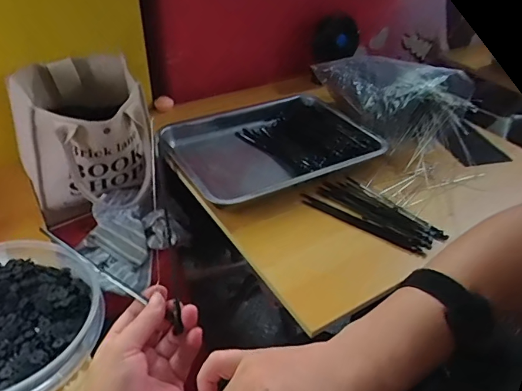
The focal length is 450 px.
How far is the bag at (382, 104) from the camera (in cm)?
88.0
